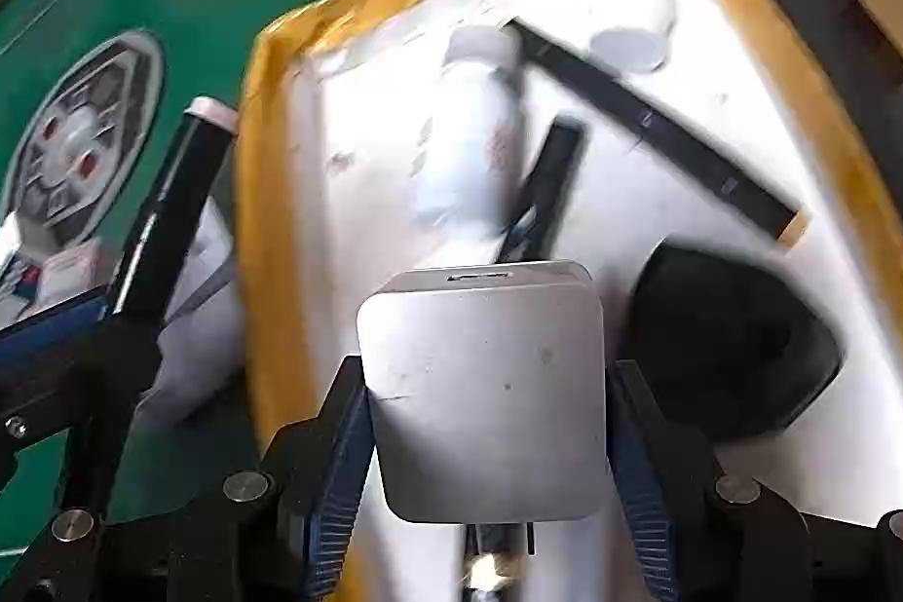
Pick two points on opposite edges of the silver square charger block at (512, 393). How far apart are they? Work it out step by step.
Real size ≈ 4.2 cm
Edge pixels: (375, 403), (605, 387)
Apparent size = √((605 − 375)² + (403 − 387)²) = 231 px
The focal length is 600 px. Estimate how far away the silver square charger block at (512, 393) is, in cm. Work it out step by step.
Depth = focal length × real size / apparent size = 600 × 4.2 / 231 = 10.9 cm
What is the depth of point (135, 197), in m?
0.294
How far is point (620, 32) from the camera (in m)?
0.202
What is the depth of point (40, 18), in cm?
46.8
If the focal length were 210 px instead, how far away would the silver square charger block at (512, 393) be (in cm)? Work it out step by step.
Depth = focal length × real size / apparent size = 210 × 4.2 / 231 = 3.8 cm
